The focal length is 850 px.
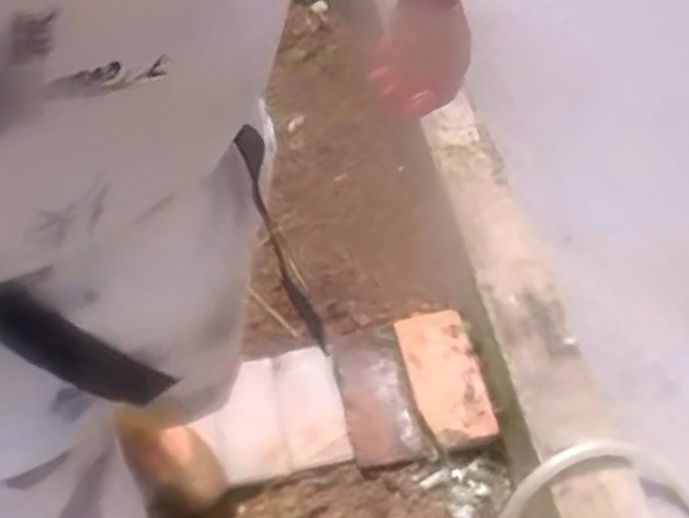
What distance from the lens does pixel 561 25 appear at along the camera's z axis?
1753 mm

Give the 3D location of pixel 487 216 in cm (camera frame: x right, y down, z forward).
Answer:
(24.9, -7.4, 148.2)

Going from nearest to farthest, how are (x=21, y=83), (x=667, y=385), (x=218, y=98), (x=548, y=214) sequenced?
(x=21, y=83) < (x=218, y=98) < (x=667, y=385) < (x=548, y=214)

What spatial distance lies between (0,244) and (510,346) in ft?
3.57

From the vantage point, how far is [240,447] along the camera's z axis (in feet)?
4.24

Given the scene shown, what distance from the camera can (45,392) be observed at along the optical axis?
1.644 ft

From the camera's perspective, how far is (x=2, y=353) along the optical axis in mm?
479

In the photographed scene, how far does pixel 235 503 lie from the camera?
1284 millimetres

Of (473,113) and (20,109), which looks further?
(473,113)

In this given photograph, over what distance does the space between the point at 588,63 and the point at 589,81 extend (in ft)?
0.13

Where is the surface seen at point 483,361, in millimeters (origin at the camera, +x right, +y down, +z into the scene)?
(229, 169, 1416)

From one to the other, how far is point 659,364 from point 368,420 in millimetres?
535

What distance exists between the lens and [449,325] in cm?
144.4

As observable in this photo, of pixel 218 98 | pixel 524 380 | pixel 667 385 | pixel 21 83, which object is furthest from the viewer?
pixel 667 385

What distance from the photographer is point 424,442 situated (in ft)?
4.43

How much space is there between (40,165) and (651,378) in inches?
53.75

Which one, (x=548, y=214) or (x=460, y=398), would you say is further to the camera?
(x=548, y=214)

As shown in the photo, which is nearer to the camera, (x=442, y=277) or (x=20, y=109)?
(x=20, y=109)

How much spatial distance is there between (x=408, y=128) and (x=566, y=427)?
0.67 metres

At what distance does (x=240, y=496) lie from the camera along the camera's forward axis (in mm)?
1294

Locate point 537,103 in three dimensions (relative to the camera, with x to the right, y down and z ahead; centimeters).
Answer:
(38.8, -31.3, 171.3)

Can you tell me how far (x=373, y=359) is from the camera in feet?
4.70

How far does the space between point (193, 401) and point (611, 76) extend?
120.0 cm
